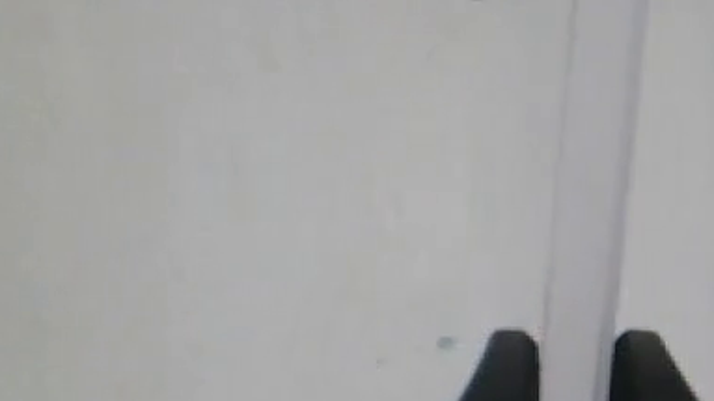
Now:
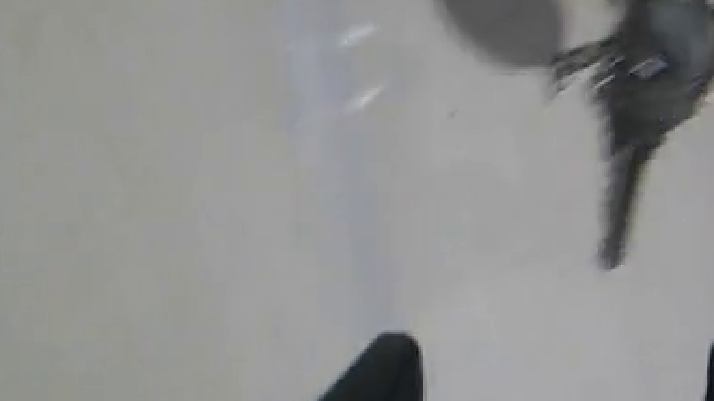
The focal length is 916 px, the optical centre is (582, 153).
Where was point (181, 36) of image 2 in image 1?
out of view
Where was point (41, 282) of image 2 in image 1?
out of view
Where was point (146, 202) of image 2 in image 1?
out of view
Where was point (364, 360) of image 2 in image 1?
on the gripper
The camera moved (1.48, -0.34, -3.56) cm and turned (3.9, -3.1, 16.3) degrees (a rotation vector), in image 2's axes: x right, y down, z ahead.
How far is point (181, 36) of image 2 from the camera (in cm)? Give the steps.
Same point in image 1: out of view, so can't triangulate
Depth ≈ 26.2 cm
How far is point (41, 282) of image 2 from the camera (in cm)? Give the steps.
Same point in image 1: out of view, so can't triangulate
Depth ≈ 25.6 cm
